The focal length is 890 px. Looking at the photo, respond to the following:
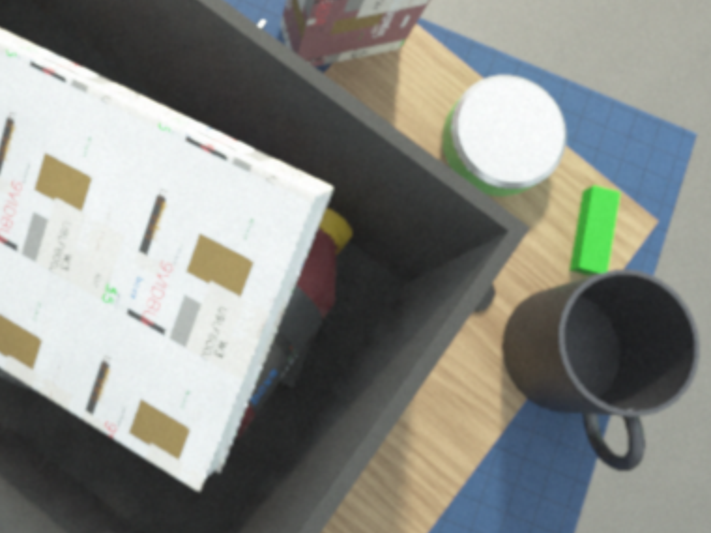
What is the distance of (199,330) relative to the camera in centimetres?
38.5

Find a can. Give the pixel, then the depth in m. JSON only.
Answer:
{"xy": [504, 135], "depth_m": 0.649}

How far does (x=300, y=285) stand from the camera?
51.1 centimetres

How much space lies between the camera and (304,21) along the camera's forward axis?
585 millimetres

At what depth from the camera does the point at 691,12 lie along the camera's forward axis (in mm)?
1662

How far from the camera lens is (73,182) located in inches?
15.36

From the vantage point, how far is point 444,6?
62.15 inches

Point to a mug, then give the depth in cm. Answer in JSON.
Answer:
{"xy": [607, 350], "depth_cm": 67.2}

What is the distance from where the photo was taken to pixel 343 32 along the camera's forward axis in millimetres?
613

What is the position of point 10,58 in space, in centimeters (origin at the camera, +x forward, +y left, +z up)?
(38.8, 15.7, 9.4)

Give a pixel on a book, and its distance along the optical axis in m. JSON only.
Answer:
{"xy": [85, 238], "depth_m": 0.394}

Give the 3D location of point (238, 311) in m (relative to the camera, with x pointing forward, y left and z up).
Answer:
(0.377, 0.050, -0.019)

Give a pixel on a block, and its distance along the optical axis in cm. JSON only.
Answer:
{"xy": [594, 230], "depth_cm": 66.7}

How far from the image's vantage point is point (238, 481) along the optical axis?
24.16 inches
